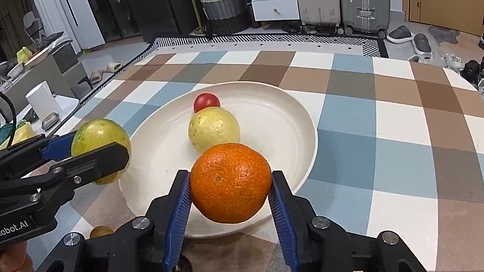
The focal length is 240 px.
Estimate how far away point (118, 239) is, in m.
0.066
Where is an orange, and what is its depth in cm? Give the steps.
Position in the image: (230, 178)
Opposite edges: (190, 183), (271, 183)
Apparent span = 271 - 190 = 81 px
Actual span: about 4.0 cm
Depth = focal length * actual span / apparent span = 240 * 4.0 / 81 = 11.9 cm
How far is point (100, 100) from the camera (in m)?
0.464
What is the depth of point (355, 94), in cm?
28.7
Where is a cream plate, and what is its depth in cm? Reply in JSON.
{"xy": [277, 127], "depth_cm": 26.7}
